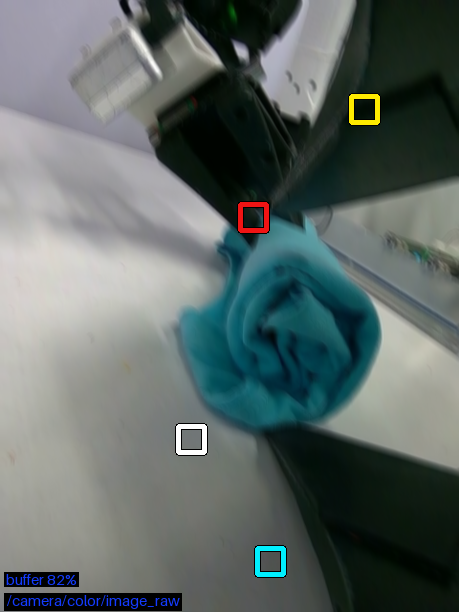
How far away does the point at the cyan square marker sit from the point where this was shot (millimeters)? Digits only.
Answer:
102
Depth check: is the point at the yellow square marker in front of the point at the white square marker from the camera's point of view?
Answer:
Yes.
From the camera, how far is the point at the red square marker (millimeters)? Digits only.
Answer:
258
